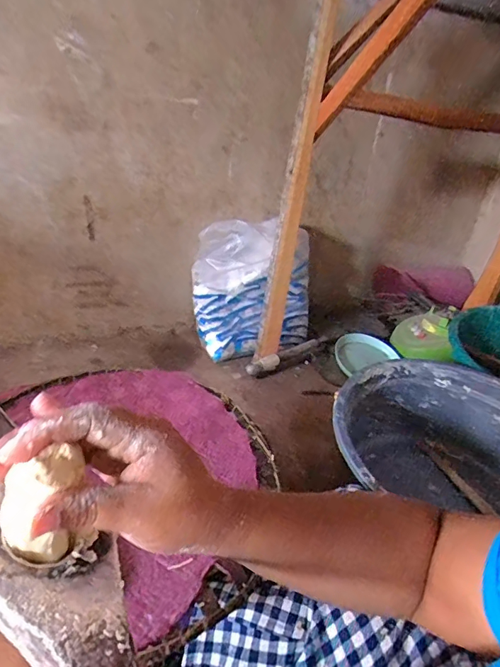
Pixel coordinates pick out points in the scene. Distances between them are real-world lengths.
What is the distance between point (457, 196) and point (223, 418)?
0.892 meters

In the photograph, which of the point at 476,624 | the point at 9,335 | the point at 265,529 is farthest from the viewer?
the point at 9,335

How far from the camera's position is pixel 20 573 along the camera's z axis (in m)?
0.198

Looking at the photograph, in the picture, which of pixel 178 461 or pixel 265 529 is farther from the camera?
pixel 265 529

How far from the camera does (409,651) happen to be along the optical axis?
40.7 centimetres

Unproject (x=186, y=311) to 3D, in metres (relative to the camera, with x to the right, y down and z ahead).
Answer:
(-0.165, -0.058, 1.129)

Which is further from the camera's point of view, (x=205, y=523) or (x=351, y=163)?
(x=351, y=163)

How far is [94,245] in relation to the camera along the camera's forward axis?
95.5cm

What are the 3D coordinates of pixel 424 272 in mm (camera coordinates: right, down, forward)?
(591, -205, 1469)

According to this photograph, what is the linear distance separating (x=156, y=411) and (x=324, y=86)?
0.595 m

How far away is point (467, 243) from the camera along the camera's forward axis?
52.42 inches

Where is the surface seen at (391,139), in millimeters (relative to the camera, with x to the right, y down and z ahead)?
(334, -460, 1027)

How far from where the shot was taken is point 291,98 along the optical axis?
90.1cm

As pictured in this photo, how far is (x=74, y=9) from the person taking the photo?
72.8 cm

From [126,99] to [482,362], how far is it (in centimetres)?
97.7

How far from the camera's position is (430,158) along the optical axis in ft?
3.289

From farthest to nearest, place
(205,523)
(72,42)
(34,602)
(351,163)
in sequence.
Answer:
(351,163)
(72,42)
(205,523)
(34,602)

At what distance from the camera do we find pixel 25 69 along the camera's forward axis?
0.755m

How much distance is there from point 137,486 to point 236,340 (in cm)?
81.2

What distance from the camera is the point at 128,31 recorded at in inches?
29.92

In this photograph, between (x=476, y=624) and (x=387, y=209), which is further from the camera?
(x=387, y=209)

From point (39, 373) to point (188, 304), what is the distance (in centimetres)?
38.9

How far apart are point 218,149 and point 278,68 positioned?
0.640 feet
